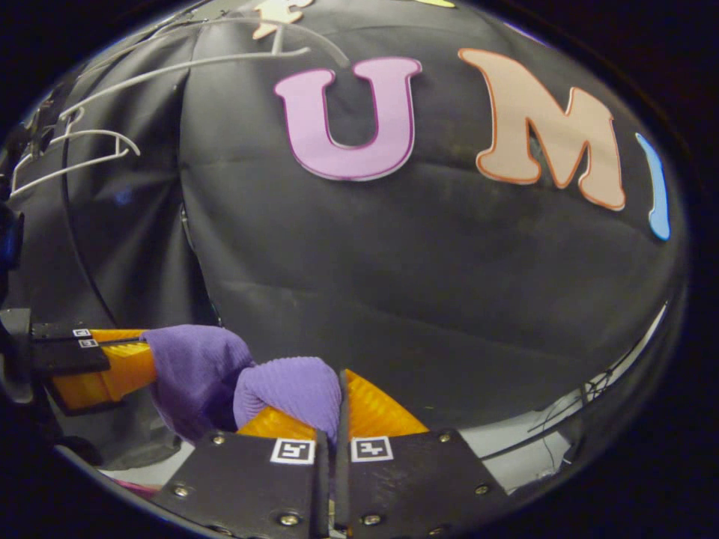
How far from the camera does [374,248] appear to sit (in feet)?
1.529

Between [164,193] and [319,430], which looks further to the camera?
[164,193]

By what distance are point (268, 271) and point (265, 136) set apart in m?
0.360

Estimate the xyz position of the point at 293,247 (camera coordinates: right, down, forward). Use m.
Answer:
(-0.142, -0.055, 0.507)

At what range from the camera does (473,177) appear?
34.6cm

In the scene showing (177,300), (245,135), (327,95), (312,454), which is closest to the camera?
(312,454)

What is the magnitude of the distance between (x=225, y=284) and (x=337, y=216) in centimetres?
41.5

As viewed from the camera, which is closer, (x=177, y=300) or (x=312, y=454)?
(x=312, y=454)

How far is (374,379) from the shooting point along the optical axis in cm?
62.7

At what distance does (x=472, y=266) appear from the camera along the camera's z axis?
1.377 ft

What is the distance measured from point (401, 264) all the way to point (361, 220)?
0.405ft

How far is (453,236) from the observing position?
409 millimetres

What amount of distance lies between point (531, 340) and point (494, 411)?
1.212 feet

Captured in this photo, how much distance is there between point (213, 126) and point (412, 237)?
559mm

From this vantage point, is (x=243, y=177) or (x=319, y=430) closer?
(x=319, y=430)

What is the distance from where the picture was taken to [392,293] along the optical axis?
0.496 meters

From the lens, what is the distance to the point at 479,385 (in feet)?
1.763

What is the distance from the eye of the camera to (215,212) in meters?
0.513

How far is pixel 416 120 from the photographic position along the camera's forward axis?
32.9cm

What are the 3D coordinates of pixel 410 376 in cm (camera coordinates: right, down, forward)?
(14.7, 32.6, 58.4)

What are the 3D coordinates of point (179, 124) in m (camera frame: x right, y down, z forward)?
(-0.477, -0.470, 0.397)

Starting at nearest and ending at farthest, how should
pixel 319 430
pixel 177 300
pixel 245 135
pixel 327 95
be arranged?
pixel 319 430, pixel 327 95, pixel 245 135, pixel 177 300

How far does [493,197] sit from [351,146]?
0.272 metres
